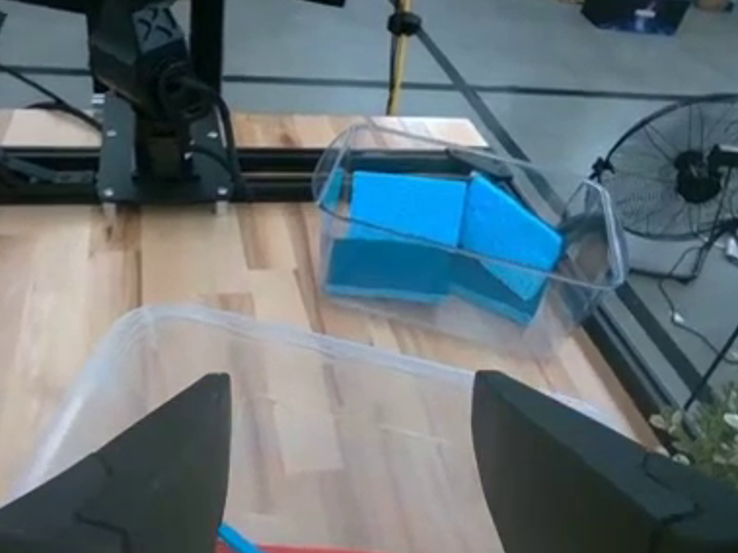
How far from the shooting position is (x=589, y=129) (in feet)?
9.757

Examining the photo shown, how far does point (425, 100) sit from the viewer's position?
293.5cm

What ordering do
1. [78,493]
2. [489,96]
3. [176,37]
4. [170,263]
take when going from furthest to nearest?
[489,96]
[170,263]
[176,37]
[78,493]

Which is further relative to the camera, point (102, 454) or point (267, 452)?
point (267, 452)

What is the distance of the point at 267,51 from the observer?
302.0cm

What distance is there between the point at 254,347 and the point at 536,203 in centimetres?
42.3

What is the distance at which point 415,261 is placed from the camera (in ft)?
1.743

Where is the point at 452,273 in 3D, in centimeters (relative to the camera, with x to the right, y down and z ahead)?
(6.8, -0.2, 53.3)

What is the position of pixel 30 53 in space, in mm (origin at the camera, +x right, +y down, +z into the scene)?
(-1472, -973, 2598)

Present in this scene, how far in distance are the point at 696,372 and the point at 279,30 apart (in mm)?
2490

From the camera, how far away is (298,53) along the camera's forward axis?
3.062m

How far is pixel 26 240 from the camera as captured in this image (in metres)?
0.532

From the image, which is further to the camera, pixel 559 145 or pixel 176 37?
pixel 559 145

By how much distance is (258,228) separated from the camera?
60.7 centimetres

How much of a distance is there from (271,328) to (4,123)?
0.526 metres

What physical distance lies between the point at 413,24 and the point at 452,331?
31.39 inches

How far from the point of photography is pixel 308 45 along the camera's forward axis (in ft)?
10.363

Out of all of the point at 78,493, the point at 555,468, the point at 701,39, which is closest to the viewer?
the point at 78,493

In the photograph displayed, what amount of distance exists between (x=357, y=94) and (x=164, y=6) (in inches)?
95.51

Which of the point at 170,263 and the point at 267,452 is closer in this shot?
the point at 267,452

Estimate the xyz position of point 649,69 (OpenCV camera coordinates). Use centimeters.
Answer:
(153.5, -114.4, 367.4)

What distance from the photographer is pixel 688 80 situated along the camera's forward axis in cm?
363.3

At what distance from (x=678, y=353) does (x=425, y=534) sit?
1.722 meters
